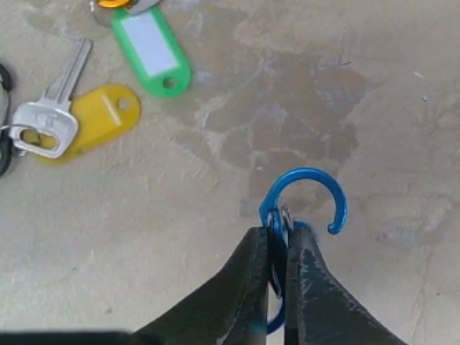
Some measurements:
Q1. Is the yellow-tagged key at column 106, row 112 more or less of a hazard to an arm working on the right side of the view than to one on the left?
Options: more | less
A1. less

Q2. Does a band rising from the image's bottom edge touch the yellow-tagged key at column 106, row 112 before it touches the green-tagged key at column 143, row 35?
Options: no | yes
A2. yes

